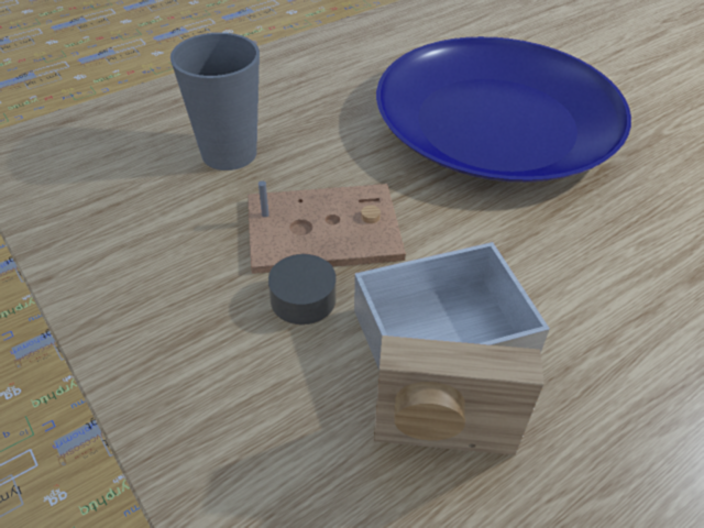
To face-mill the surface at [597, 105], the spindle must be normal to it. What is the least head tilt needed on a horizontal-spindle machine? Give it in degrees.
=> 59
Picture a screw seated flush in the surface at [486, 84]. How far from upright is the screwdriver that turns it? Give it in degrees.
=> 1
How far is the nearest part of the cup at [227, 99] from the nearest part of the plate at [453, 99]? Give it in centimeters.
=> 11.7
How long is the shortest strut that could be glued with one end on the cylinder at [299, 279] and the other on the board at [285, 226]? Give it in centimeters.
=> 0.6
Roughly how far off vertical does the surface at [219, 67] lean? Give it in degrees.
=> 6
